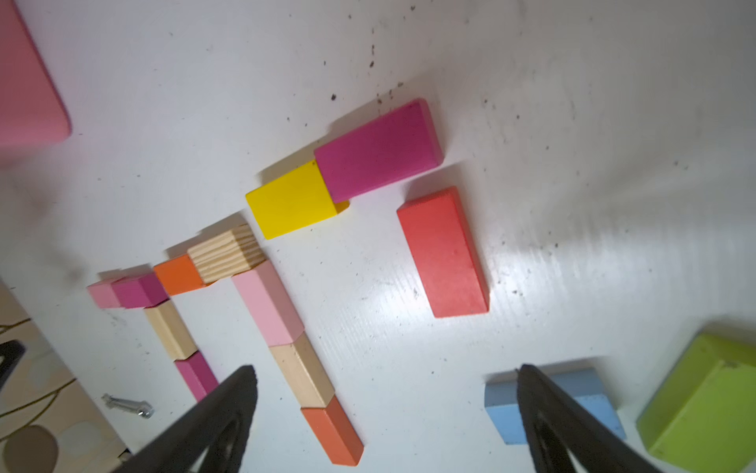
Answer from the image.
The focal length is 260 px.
**Question:** Where is the magenta block at (392, 148) left-right relative to the gripper fingers, and how far? (in cm) Answer in JSON. Positive means right.
**Answer:** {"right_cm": 0.3}

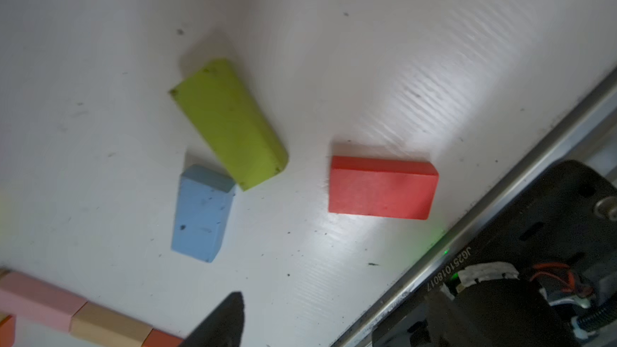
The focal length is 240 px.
**Question:** Where is the blue block at (206, 188) left-right relative to the gripper fingers, and how far? (in cm) Answer in JSON. Positive means right.
**Answer:** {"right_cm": -7.7}

